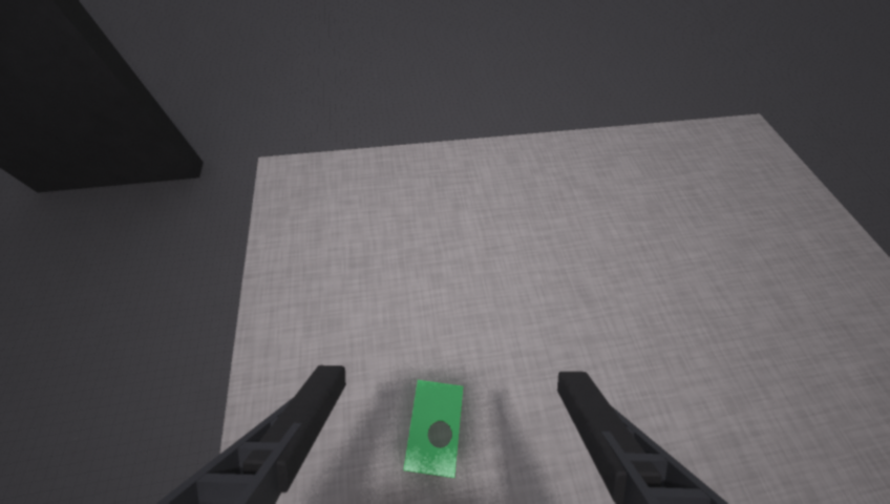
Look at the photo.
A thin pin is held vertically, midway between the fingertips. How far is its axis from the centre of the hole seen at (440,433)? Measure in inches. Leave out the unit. 0.3
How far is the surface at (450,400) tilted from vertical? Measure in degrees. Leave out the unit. 90
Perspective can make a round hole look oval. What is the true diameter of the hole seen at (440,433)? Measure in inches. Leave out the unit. 0.9
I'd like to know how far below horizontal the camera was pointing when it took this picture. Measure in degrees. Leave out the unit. 60
